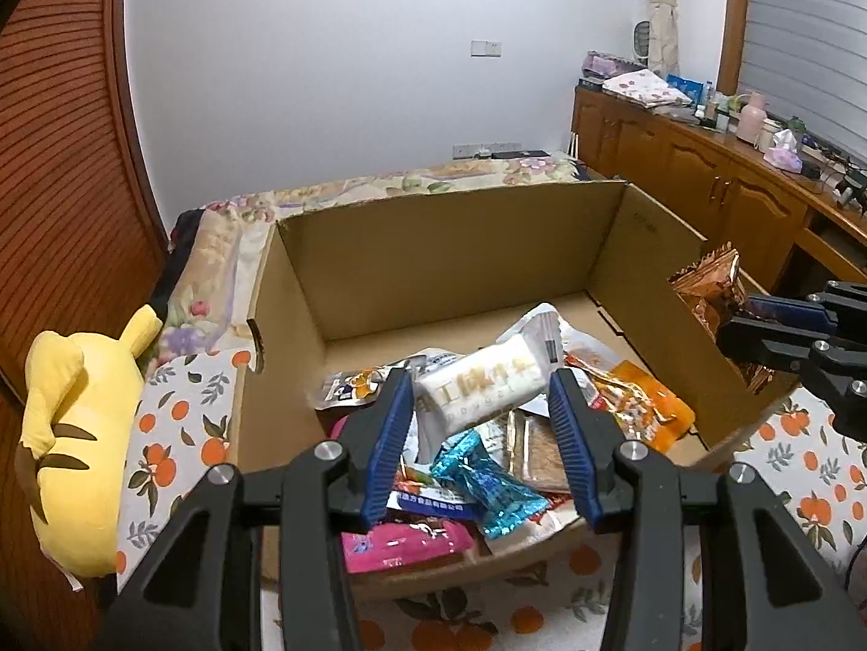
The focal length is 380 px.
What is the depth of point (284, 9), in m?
1.230
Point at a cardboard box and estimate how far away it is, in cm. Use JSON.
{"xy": [449, 255], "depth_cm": 30.6}
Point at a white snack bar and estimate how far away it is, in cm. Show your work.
Position in the image: (483, 391)
Edges: (469, 353), (505, 413)
Apparent size = sqrt((505 - 469)**2 + (413 - 353)**2) = 70 px
Real size ~ 2.2 cm
Depth = focal length * real size / apparent size = 380 * 2.2 / 70 = 11.9 cm
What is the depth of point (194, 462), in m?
0.199
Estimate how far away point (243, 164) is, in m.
1.618
